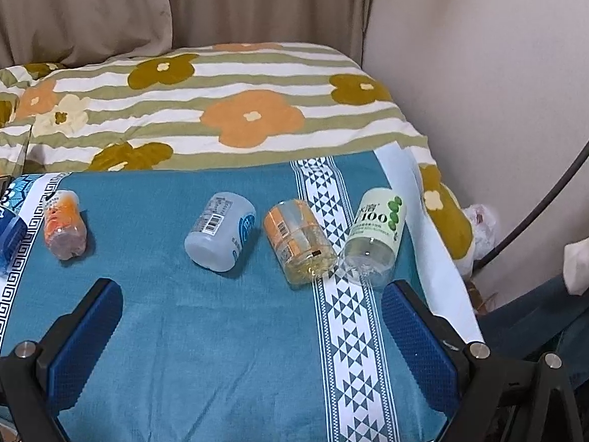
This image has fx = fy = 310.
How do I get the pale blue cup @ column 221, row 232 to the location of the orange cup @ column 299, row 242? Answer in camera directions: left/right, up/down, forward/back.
Right by 80 millimeters, down by 10 millimeters, back by 9 millimeters

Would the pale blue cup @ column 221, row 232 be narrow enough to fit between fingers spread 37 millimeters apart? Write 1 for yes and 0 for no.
0

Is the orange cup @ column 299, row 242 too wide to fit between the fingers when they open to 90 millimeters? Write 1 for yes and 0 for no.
0

